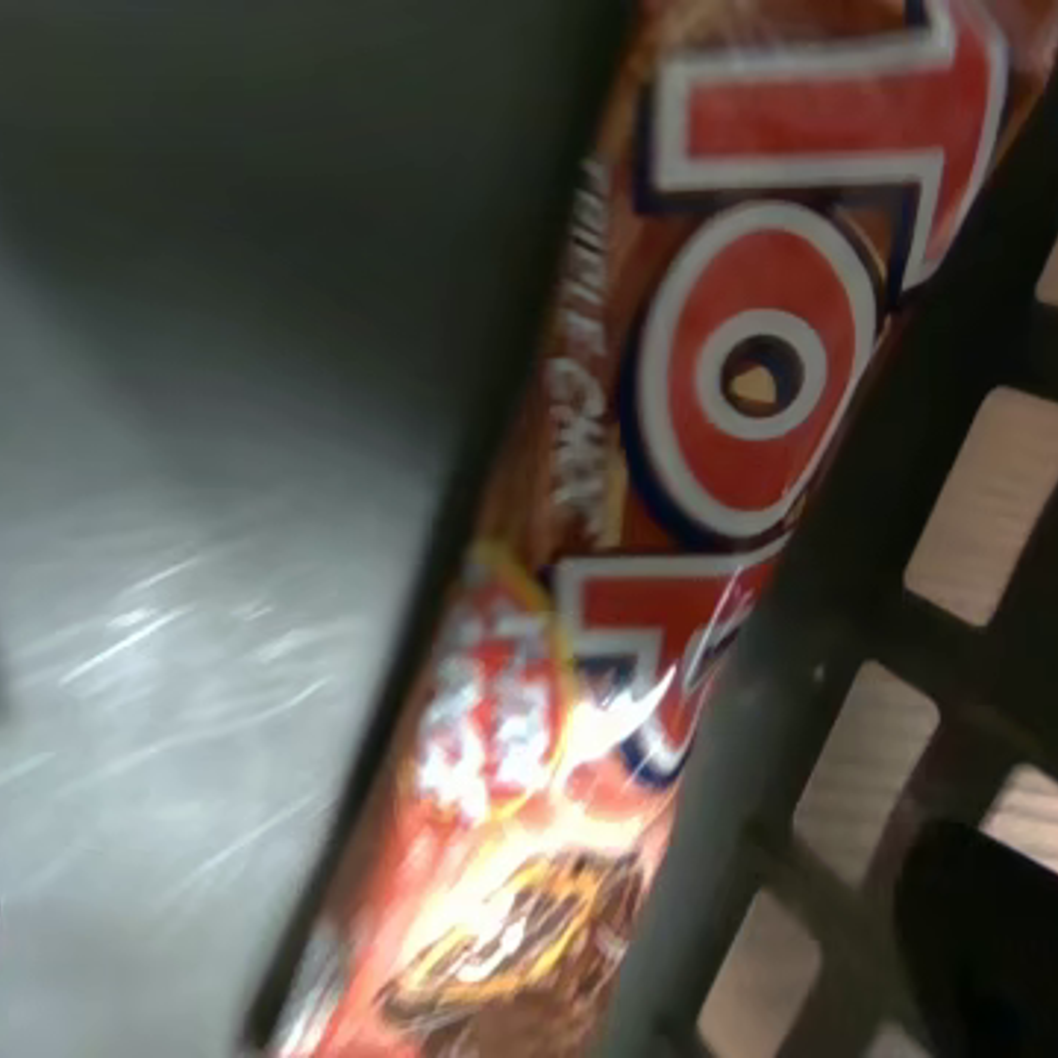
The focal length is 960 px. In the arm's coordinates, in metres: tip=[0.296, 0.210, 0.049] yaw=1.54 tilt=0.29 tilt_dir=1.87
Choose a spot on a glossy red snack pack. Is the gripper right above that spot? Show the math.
Glossy red snack pack: pixel (806, 121)
Going straight down, the gripper lands at: (383, 750)
Error right in the image ≈ 0.038 m
Error up in the image ≈ 0.069 m
Image right, in the arm's axes = (cos(yaw), sin(yaw)) = (cos(1.54), sin(1.54)) = (0.031, 1.000)
Image up, in the arm's axes = (-sin(yaw), cos(yaw)) = (-1.000, 0.031)
Move = error right * image right + error up * image up = 0.038 * (0.031, 1.000) + 0.069 * (-1.000, 0.031) = (-0.068, 0.040) m
Target = tip + move = (0.296, 0.210) + (-0.068, 0.040) = (0.228, 0.250) m
Length of the move = sqrt((-0.068)^2 + 0.040^2) = 0.079 m
Lined up (within 0.02 m)? 0.079 >= 0.02, so no
